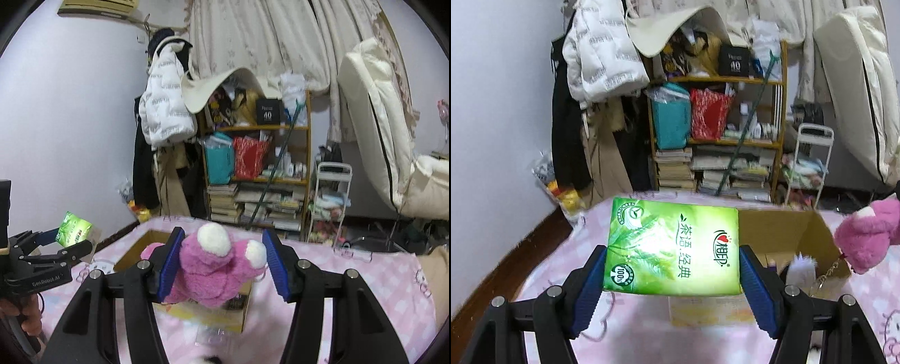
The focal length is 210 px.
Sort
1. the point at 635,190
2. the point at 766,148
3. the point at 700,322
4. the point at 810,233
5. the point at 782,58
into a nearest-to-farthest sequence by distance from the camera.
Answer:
1. the point at 700,322
2. the point at 810,233
3. the point at 782,58
4. the point at 766,148
5. the point at 635,190

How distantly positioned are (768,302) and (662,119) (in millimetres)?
1001

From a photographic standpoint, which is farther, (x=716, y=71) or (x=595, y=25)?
(x=716, y=71)

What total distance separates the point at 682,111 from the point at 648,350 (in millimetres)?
953

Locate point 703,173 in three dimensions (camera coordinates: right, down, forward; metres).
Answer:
(0.154, -0.047, 1.160)

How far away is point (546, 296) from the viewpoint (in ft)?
0.21

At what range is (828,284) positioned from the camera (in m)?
0.19

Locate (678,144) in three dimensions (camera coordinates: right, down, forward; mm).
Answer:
(16, -193, 1077)

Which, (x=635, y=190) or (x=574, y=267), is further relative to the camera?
(x=635, y=190)

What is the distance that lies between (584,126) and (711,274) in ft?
3.33

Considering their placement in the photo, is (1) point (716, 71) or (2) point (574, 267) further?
(1) point (716, 71)

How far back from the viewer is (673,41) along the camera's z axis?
33.71 inches

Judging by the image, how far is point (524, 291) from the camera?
0.31 metres

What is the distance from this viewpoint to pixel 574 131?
924mm

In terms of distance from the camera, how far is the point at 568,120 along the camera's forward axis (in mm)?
897

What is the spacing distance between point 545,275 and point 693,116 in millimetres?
931

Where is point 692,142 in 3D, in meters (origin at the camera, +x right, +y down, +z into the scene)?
(0.087, -0.207, 1.082)

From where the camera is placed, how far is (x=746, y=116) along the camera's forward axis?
102.5cm

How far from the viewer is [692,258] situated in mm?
102

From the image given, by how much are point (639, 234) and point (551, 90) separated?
1.26 meters

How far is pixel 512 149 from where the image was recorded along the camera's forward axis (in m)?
0.83

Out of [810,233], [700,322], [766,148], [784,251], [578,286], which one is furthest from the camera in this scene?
[766,148]

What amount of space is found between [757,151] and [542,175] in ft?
3.77
